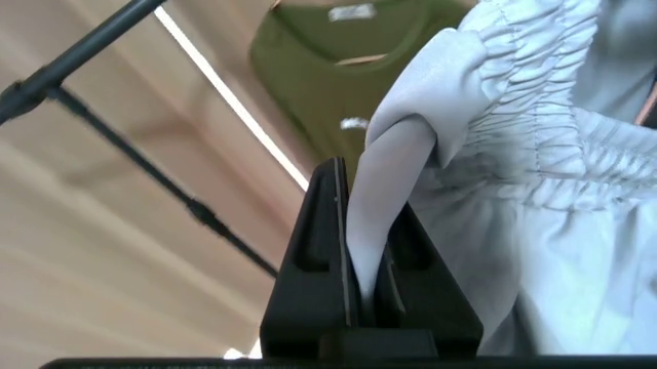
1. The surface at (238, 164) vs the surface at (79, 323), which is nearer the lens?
the surface at (238, 164)
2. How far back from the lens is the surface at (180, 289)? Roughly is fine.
around 39 inches
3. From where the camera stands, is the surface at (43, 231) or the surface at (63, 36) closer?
the surface at (63, 36)
